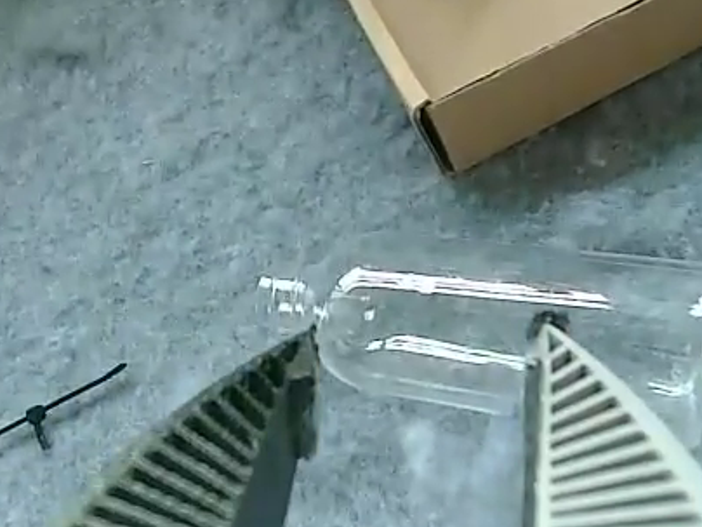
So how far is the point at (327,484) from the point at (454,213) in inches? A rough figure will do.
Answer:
3 inches
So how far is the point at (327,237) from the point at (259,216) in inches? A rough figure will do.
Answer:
1 inch
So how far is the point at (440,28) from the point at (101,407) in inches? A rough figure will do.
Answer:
6 inches
